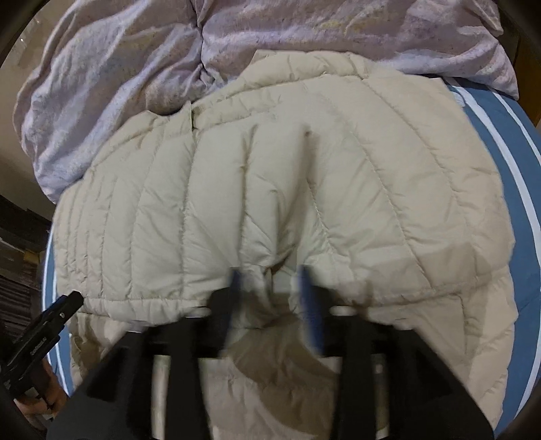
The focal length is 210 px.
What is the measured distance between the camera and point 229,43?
0.652 ft

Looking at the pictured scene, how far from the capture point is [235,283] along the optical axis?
10.1 cm

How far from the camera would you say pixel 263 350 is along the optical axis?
0.104 meters

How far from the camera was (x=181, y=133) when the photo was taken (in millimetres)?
203

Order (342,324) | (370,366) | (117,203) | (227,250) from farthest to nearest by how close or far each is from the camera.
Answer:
1. (117,203)
2. (227,250)
3. (342,324)
4. (370,366)

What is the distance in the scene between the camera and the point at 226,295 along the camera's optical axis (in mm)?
92

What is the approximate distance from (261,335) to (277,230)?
63 mm

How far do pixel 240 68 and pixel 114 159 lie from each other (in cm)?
22.0

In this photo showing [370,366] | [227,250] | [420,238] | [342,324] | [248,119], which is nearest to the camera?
[370,366]

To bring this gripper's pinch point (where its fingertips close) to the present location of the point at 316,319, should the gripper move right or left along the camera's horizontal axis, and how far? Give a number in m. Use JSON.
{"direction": "right", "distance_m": 0.018}

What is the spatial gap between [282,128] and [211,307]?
135 millimetres

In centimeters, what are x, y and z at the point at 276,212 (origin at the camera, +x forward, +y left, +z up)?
(12.4, -0.4, 0.4)

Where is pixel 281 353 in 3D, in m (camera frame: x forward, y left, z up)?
(0.100, -0.007, -0.075)

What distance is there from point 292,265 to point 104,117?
392 millimetres

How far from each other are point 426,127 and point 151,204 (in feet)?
0.781

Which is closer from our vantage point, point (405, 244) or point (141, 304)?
point (405, 244)

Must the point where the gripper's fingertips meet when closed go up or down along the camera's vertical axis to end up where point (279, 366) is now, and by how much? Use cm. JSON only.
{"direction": "down", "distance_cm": 4.6}

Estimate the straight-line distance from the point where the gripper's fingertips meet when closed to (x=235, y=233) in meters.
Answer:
0.037

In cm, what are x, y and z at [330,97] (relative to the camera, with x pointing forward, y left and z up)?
(15.5, -5.3, 10.7)

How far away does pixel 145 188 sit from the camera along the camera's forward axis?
18.8 cm

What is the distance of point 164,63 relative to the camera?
212 millimetres

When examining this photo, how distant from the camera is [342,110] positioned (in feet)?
0.465

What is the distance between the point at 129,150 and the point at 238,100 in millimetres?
159

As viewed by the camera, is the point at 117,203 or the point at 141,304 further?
the point at 117,203

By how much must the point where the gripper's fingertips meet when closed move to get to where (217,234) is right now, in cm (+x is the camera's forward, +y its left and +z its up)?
(0.6, 3.6, 2.7)

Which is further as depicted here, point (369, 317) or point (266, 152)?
point (266, 152)

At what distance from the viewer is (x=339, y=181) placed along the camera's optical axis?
121 millimetres
